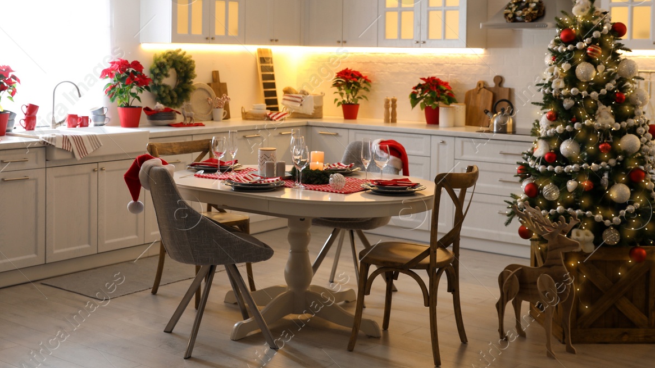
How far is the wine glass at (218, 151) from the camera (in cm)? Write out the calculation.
Opposite edges: (218, 136), (218, 170)
True size ≈ 18.4 cm
Apparent size = 170 − 136 = 34 px
Focal length ≈ 780 px
Distance = focal length × true size / apparent size = 780 × 18.4 / 34 = 422.1 cm
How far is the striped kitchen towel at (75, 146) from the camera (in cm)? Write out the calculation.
Opposite edges: (40, 140), (100, 141)
True size ≈ 38.5 cm
Apparent size = √((100 − 40)² + (141 − 140)²) = 60 px
Distance = focal length × true size / apparent size = 780 × 38.5 / 60 = 500.5 cm
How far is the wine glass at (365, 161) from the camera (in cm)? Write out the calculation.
Opposite edges: (366, 139), (366, 178)
True size ≈ 23.9 cm
Apparent size = 178 − 139 = 39 px
Distance = focal length × true size / apparent size = 780 × 23.9 / 39 = 478.0 cm
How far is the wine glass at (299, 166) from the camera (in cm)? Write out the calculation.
Opposite edges: (301, 143), (299, 188)
True size ≈ 22.8 cm
Apparent size = √((301 − 299)² + (188 − 143)²) = 45 px
Distance = focal length × true size / apparent size = 780 × 22.8 / 45 = 395.2 cm
